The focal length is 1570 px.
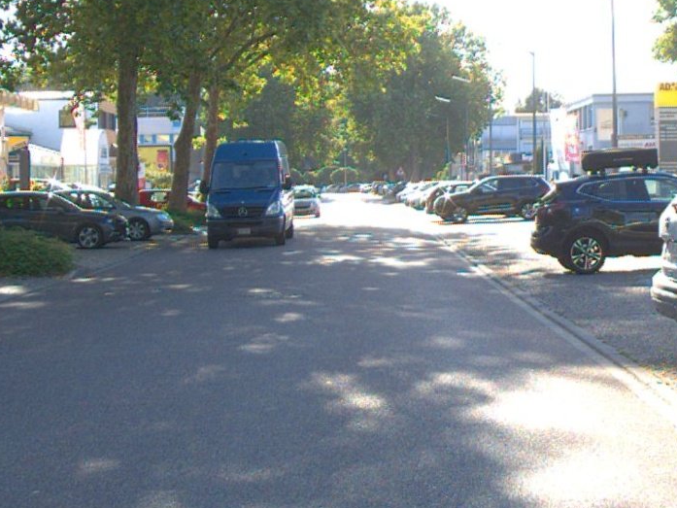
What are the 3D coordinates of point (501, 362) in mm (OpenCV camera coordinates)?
(1316, 833, 12669)

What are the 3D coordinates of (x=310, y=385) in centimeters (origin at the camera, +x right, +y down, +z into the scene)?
(-19, 87, 1107)

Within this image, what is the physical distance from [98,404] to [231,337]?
4582 mm

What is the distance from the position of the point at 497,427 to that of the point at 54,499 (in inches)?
118

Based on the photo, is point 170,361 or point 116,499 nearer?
point 116,499

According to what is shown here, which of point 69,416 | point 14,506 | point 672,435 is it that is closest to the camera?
point 14,506

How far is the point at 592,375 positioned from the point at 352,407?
258 cm

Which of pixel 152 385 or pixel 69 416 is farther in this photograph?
pixel 152 385

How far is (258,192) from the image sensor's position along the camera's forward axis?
132ft

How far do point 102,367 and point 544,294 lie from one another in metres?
9.73

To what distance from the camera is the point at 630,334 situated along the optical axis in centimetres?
1474

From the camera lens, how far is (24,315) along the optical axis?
1892cm

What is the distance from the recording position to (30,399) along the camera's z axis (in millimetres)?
10429

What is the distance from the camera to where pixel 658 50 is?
71065mm

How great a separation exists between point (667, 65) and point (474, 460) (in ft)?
212

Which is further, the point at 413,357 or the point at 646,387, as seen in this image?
the point at 413,357

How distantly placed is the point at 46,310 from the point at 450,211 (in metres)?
41.8

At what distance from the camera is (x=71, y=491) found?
7.19 meters

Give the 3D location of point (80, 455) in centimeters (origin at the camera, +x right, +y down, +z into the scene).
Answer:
(-131, 97, 810)

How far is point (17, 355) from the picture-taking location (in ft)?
44.4

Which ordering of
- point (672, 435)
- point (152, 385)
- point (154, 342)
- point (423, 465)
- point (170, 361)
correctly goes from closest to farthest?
point (423, 465), point (672, 435), point (152, 385), point (170, 361), point (154, 342)

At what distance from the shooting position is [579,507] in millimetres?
6910

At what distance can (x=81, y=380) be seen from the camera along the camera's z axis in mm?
11434
